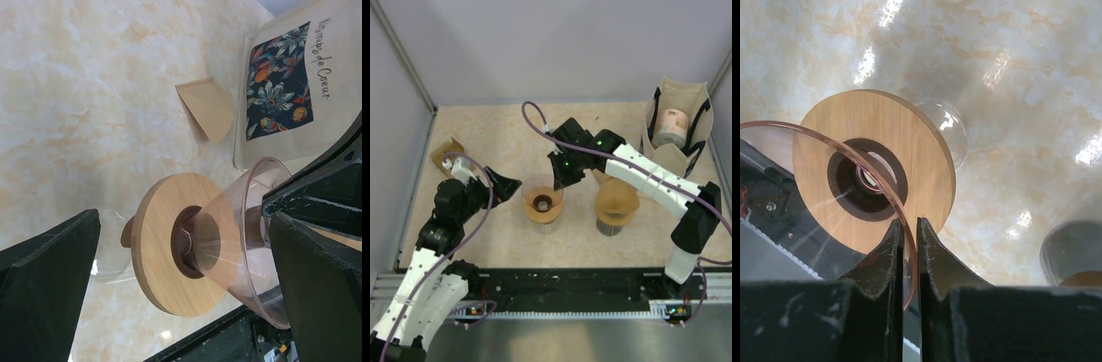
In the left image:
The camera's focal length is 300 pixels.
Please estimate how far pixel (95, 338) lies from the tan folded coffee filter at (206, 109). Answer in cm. 37.1cm.
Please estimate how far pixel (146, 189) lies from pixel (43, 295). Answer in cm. 31.8cm.
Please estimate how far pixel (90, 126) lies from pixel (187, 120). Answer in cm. 18.5cm.
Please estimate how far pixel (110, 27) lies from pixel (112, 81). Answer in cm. 7.9cm.
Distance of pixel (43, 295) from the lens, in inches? 3.6in.
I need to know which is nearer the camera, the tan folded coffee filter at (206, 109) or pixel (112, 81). Pixel (112, 81).
